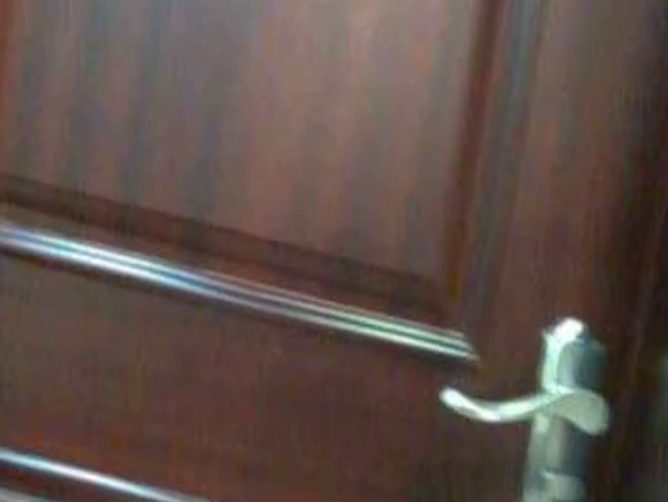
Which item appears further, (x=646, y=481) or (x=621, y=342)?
(x=621, y=342)

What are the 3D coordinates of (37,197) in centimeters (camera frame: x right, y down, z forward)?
(-23.9, -3.2, 49.0)

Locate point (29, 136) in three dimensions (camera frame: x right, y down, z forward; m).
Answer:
(-0.244, -0.068, 0.491)

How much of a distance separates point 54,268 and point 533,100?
0.392 meters

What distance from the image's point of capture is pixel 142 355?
0.490m

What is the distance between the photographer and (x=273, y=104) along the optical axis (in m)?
0.499

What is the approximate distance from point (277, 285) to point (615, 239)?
0.267 metres

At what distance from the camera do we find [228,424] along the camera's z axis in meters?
0.491

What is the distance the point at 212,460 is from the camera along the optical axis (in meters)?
0.490

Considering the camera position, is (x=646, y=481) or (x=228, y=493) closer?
(x=646, y=481)

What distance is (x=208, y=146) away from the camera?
1.628 feet

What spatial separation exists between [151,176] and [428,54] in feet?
0.751

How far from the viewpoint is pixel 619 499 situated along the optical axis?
0.474 metres

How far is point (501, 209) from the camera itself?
502mm

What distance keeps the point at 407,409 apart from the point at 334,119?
0.182 meters

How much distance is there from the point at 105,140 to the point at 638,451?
1.460 ft

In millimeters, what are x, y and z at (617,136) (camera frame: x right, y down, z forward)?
(219, -65, 506)

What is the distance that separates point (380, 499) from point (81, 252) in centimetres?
28.4

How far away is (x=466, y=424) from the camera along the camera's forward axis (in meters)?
0.497

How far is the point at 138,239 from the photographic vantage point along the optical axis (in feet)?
1.616

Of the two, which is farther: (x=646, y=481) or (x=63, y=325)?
(x=63, y=325)
